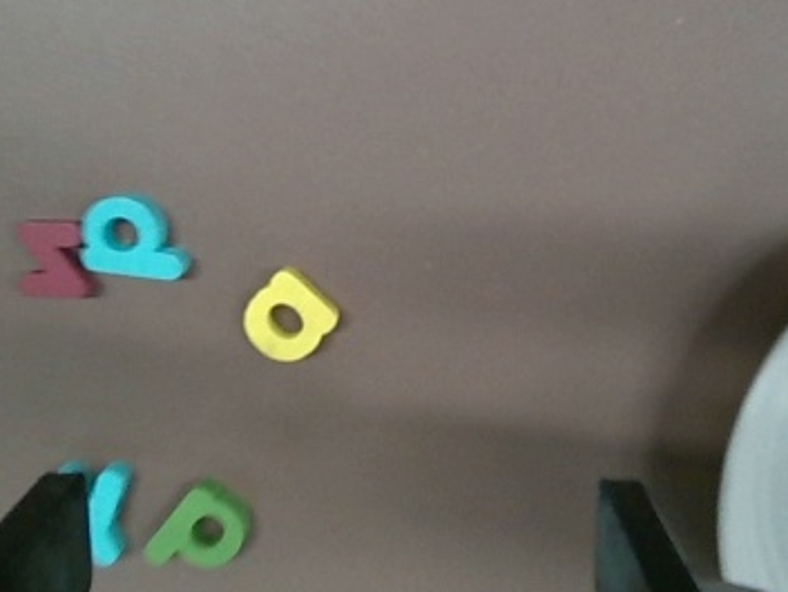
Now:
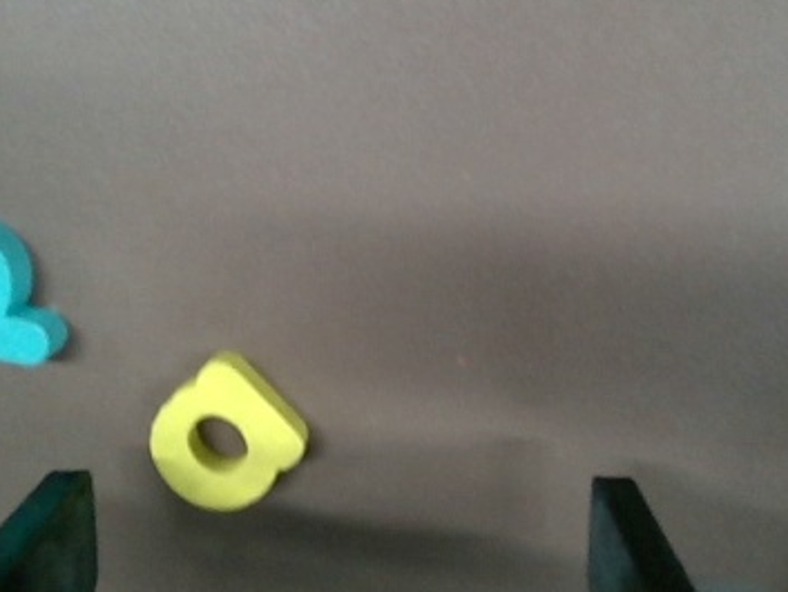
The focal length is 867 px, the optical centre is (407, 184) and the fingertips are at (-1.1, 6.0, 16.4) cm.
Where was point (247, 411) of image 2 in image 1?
[302, 301]
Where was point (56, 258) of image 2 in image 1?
[183, 215]
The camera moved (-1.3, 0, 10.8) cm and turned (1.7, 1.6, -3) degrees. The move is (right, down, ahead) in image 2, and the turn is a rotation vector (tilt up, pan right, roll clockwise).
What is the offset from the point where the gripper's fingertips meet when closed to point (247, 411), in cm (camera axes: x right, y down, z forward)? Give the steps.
Same point in image 1: (302, 301)
Lens distortion: small
With the camera's turn undone = (302, 301) rotated by (-1.7, -1.6, 3) degrees = (270, 321)
Disparity in y = 321 - 411 = -90 px
Pixels from centre = 321 - 184 = 137 px
Depth = (focal length · move down - pixels from centre · move ahead) / disparity = (867 · 0 - 137 · 10.8) / (-90) = (0 - 1479.6) / (-90) = -1479.6 / (-90) = 16.4 cm
Right of the camera = (x - centre x) · depth / focal length = (247 - 407) · 16.4 / 867 = -3.0 cm
Down from the camera = (y - centre y) · depth / focal length = (411 - 184) · 16.4 / 867 = 4.3 cm
From the fingertips = (right, down, depth) - fingertips = (-3.0, 4.3, 16.4) - (-1.1, 6.0, 16.4) = (-1.9, -1.7, 0.0) cm
Between the fingers? maybe
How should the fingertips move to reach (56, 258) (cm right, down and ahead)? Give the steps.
Same point in image 1: (183, 215)
Lens distortion: small
With the camera's turn undone = (183, 215) rotated by (-1.7, -1.6, 3) degrees = (155, 229)
Disparity in x = 155 - 56 = 99 px
Pixels from centre = 155 - 407 = -252 px
Depth = (focal length · move right - pixels from centre · move ahead) / disparity = (867 · (-1.3) - (-252) · 10.8) / 99 = (-1127.1 - (-2721.6)) / 99 = 1594.5 / 99 = 16.1 cm
Right of the camera = (x - centre x) · depth / focal length = (56 - 407) · 16.1 / 867 = -6.5 cm
Down from the camera = (y - centre y) · depth / focal length = (258 - 184) · 16.1 / 867 = 1.4 cm
From the fingertips = (right, down, depth) - fingertips = (-6.5, 1.4, 16.1) - (-1.1, 6.0, 16.4) = (-5.4, -4.6, -0.3) cm
Between the fingers? no
